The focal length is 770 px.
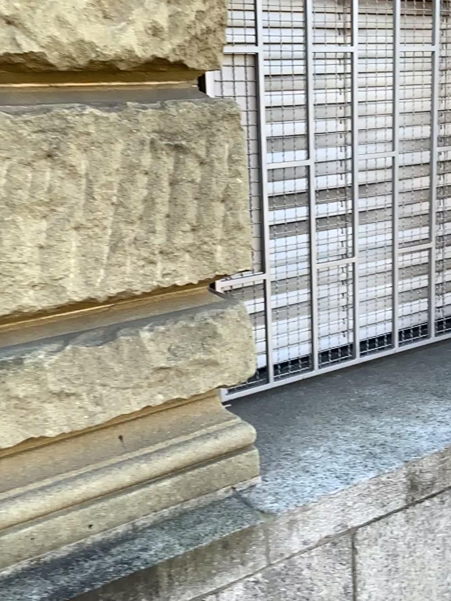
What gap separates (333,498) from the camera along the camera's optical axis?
6.56 ft

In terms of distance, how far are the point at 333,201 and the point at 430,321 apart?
2.40ft

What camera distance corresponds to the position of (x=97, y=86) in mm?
1670

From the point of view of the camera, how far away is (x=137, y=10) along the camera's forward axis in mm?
1606

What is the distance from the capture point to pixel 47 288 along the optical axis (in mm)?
1616

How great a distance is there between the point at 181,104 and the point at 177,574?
1.07 metres

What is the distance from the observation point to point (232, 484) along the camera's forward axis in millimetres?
1988

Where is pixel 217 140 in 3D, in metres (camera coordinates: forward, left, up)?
(1.78, 0.02, 0.38)

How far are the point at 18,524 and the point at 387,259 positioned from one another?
1.82m

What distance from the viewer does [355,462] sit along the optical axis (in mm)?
2123

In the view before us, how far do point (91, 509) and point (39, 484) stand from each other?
150 mm

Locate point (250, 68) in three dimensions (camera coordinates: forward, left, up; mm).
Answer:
(2313, -75, 712)

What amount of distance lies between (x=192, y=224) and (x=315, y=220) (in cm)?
107

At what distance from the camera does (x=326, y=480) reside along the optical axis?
6.68 feet

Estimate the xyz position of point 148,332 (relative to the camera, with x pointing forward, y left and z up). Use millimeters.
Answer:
(1763, 174, -72)

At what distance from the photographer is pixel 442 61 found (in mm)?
2876

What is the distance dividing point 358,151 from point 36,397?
1641 millimetres

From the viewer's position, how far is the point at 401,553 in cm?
221
